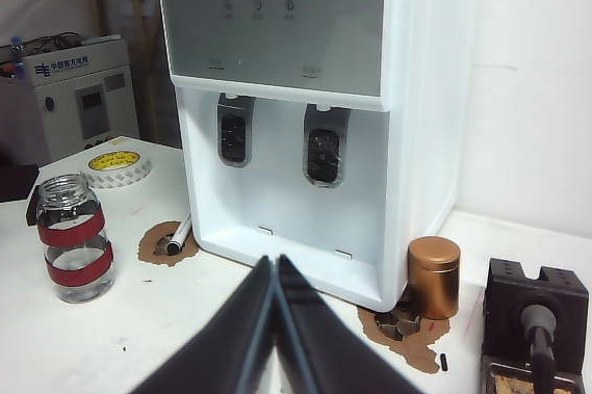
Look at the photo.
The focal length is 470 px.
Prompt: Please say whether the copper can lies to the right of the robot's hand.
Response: Yes.

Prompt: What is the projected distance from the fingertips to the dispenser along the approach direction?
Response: Approx. 30.3 centimetres.

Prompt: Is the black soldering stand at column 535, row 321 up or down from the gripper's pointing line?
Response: Down.

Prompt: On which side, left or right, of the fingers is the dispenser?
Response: Right.

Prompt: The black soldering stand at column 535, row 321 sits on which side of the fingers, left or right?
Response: Right.

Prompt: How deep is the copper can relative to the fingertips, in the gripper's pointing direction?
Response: Approx. 25.2 centimetres.

